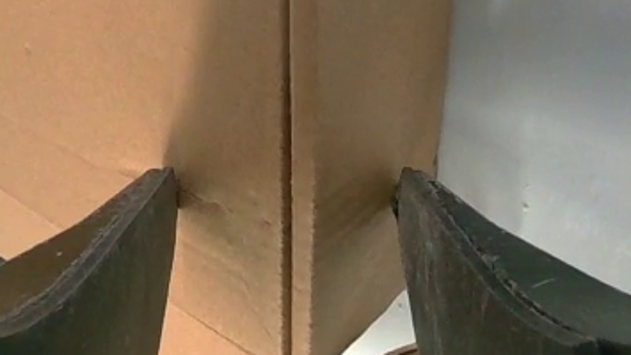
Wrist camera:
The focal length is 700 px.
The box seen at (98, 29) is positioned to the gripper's left.
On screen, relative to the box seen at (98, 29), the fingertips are lower.
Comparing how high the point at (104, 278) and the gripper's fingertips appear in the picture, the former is lower.
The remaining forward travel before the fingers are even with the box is 0.028 metres.
